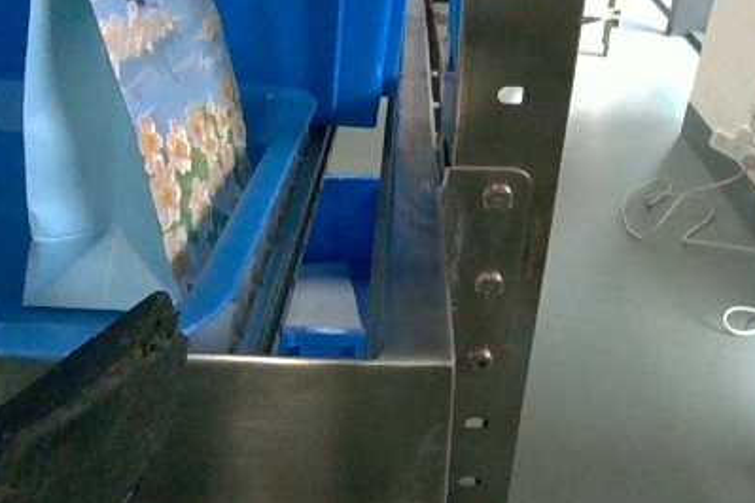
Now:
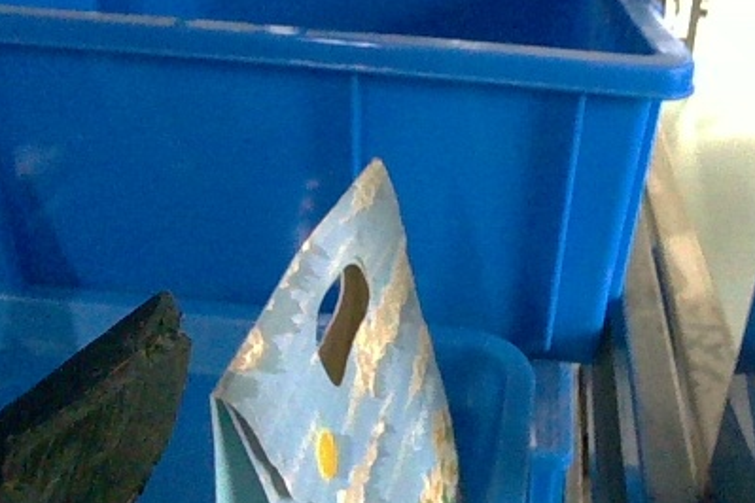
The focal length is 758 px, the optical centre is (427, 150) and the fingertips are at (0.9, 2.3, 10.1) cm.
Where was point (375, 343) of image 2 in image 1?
out of view
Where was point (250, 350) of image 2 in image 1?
out of view
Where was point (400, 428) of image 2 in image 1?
[189, 45]
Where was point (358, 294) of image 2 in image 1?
out of view
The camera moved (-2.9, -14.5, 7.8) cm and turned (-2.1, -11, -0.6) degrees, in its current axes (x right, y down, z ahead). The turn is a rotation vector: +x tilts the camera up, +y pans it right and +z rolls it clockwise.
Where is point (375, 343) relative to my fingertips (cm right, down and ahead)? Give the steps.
Match in image 1: out of view, so can't triangulate
Depth ~ 22.6 cm
Right of the camera = (x - centre x) * depth / focal length = (375 - 427) * 22.6 / 758 = -1.6 cm
Down from the camera = (y - centre y) * depth / focal length = (343 - 150) * 22.6 / 758 = 5.8 cm
From the fingertips = (right, down, depth) - fingertips = (-1.6, 5.8, 22.6) - (0.9, 2.3, 10.1) = (-2.5, 3.5, 12.5) cm
If I closed now, would that point be between the fingertips? no
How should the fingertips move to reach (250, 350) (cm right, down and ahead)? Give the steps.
Match in image 1: out of view, so can't triangulate
Depth ~ 16.1 cm
Right of the camera = (x - centre x) * depth / focal length = (250 - 427) * 16.1 / 758 = -3.8 cm
Down from the camera = (y - centre y) * depth / focal length = (350 - 150) * 16.1 / 758 = 4.2 cm
From the fingertips = (right, down, depth) - fingertips = (-3.8, 4.2, 16.1) - (0.9, 2.3, 10.1) = (-4.7, 1.9, 6.0) cm
If I closed now, would that point be between the fingertips? no
